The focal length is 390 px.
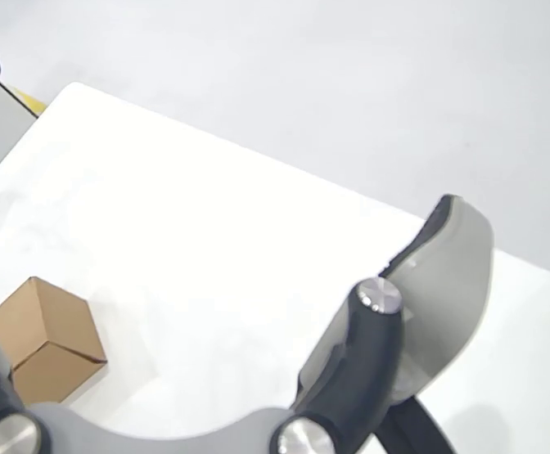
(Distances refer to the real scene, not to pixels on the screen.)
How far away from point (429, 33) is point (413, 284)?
136.8 cm

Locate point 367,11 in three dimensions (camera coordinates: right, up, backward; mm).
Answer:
(331, 756, -1371)

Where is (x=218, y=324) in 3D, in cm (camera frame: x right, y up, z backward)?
(-5.1, -8.5, -35.5)

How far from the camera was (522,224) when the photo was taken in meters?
0.92

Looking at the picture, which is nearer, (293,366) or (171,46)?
(293,366)

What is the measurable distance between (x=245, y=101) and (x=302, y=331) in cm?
117.5

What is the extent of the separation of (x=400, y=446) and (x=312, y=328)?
23.9cm

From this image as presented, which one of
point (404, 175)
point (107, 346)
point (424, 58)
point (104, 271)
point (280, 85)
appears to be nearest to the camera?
point (107, 346)

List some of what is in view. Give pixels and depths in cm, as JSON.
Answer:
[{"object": "carton", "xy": [47, 337], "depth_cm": 31.9}]

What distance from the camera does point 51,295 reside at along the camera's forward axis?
1.198 feet

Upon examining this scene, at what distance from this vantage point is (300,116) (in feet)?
4.14

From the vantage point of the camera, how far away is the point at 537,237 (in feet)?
2.95

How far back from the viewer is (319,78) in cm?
130.5

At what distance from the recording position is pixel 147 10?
6.334ft

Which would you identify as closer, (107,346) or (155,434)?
(155,434)

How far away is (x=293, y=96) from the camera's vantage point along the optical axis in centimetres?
130.8

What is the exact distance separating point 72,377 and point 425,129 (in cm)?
102.4

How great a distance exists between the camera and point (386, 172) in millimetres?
1082
